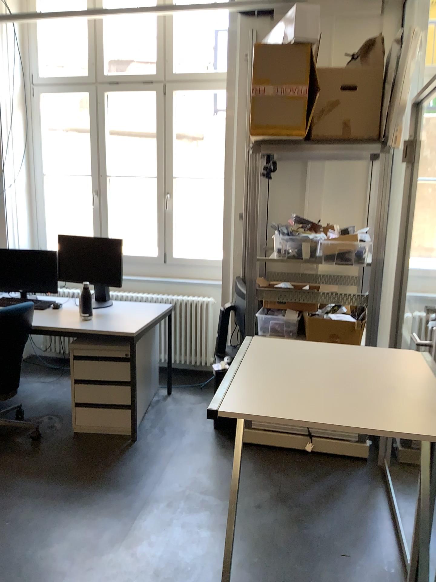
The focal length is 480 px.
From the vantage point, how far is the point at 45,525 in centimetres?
232

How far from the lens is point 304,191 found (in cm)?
356

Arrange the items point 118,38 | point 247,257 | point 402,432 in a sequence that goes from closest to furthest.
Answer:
point 402,432
point 247,257
point 118,38

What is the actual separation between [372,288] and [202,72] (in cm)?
234

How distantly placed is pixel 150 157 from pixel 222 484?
285cm

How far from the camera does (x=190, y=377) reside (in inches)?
165

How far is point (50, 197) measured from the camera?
15.1 ft

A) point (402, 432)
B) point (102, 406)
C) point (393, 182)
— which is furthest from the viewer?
point (102, 406)

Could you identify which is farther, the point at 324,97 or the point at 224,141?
the point at 224,141

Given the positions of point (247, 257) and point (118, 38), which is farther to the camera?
point (118, 38)

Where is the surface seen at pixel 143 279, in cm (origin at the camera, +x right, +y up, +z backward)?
(-69, 5, -448)

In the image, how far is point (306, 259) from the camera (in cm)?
288

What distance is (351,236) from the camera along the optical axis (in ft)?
9.38

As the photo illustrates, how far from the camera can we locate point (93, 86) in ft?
13.9

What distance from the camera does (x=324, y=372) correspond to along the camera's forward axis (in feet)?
4.54

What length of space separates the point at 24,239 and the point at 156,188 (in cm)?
128

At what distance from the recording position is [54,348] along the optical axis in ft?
15.7

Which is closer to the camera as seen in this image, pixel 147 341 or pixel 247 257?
pixel 247 257

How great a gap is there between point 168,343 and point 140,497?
72.0 inches

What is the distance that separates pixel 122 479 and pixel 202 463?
1.56 feet

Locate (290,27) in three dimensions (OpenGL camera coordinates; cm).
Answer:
(37, 128, -241)

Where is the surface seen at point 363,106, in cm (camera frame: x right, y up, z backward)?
(79, 96, -262)

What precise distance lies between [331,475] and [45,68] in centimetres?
404
